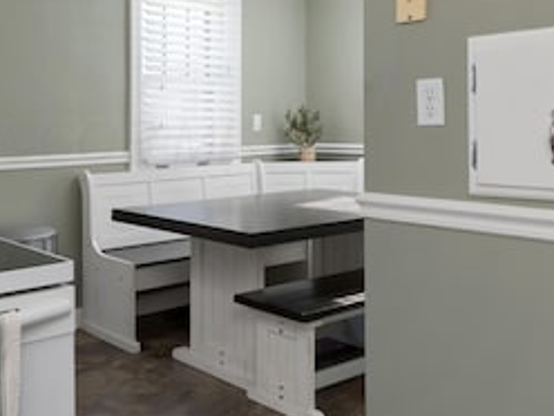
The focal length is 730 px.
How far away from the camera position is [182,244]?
186 inches

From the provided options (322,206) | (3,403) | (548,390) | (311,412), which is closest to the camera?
(3,403)

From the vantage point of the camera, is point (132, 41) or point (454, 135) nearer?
point (454, 135)

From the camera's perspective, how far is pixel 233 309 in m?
3.61

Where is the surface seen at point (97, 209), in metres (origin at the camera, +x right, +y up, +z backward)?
(-1.12, -0.01, -4.43)

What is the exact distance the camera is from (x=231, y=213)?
142 inches

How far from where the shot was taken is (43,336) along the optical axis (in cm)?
166

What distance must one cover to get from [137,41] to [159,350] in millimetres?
2018

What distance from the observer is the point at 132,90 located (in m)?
4.74

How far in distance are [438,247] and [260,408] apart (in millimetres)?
1689

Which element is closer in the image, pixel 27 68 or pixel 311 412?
pixel 311 412

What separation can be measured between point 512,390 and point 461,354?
0.46ft

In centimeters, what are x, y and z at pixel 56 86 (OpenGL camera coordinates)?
(-138, 76, -437)

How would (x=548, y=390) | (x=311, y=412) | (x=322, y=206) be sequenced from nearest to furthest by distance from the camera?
1. (x=548, y=390)
2. (x=311, y=412)
3. (x=322, y=206)

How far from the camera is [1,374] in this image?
153cm

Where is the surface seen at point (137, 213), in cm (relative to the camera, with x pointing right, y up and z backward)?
(-69, -3, -353)

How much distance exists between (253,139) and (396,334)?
372 centimetres

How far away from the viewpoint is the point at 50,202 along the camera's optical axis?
4.42 meters

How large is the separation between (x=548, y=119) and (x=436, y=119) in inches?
11.4

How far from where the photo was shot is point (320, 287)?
11.9 feet

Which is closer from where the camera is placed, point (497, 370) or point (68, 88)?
point (497, 370)

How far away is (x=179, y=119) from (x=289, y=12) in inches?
56.4

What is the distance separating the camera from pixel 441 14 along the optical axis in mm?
1903
